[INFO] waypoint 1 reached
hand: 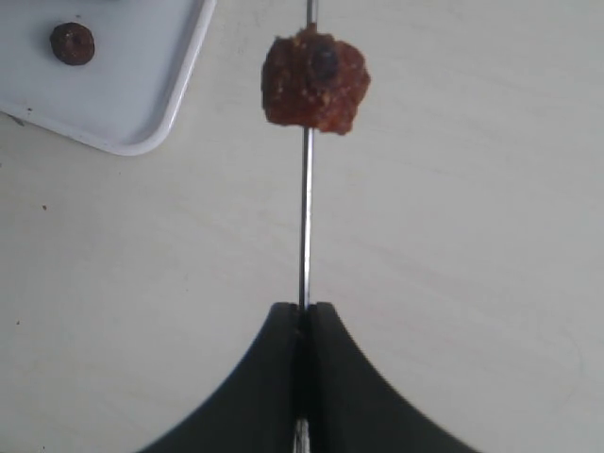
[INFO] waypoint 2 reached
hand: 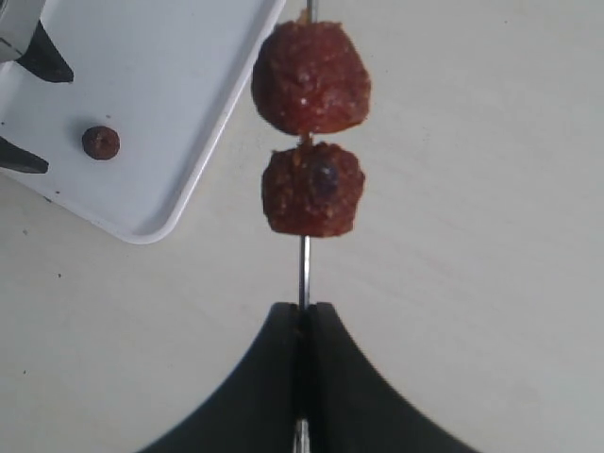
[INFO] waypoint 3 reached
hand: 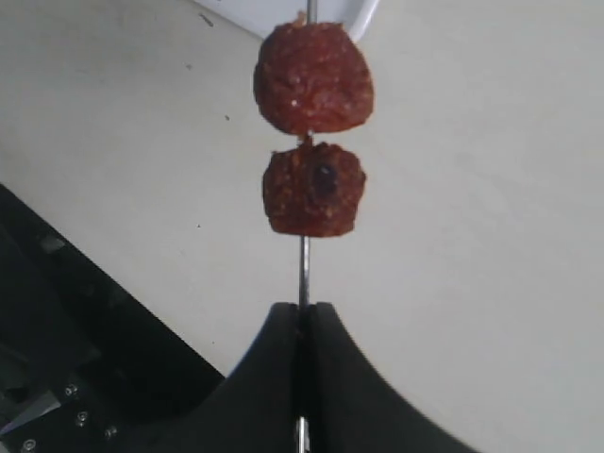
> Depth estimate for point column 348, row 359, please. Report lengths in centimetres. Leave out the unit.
8.8
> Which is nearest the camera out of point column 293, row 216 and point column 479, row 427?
point column 293, row 216
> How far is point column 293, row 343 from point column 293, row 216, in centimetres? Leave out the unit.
2.7
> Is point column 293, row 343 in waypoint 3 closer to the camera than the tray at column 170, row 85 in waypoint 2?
Yes
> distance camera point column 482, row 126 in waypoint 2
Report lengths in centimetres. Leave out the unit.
30.8
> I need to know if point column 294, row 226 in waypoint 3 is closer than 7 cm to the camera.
No
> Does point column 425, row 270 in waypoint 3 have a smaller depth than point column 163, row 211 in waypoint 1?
Yes
